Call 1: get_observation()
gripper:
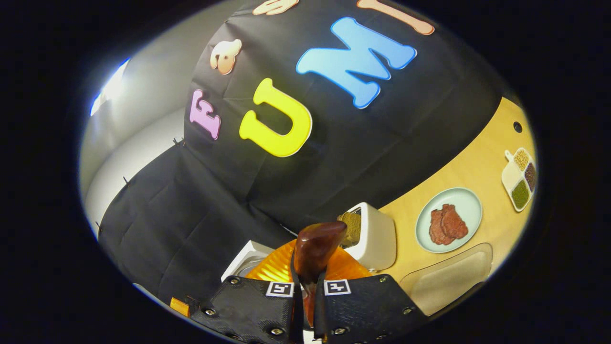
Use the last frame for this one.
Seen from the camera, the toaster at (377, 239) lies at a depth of 34.6 centimeters.
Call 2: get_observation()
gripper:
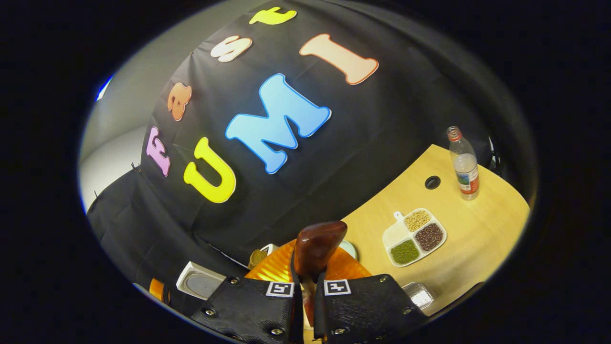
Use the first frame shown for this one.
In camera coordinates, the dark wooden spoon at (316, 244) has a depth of 7.7 centimeters.
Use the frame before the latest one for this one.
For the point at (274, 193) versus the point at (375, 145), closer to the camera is the point at (375, 145).
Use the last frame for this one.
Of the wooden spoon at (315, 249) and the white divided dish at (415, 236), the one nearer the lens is the wooden spoon.
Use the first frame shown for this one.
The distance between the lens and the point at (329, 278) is 7.7 centimeters.
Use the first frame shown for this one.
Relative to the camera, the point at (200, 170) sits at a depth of 83.9 centimeters.
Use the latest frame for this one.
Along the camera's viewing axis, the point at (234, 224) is 73.4 centimeters out.
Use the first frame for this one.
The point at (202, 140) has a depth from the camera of 76.0 centimeters.
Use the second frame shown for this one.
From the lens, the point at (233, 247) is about 77.1 centimeters away.
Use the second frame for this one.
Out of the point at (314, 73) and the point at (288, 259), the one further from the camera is the point at (314, 73).
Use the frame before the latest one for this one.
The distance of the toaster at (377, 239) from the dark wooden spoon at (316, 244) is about 35.7 centimeters.
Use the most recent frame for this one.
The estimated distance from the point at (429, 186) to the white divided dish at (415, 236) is 18.6 centimeters.
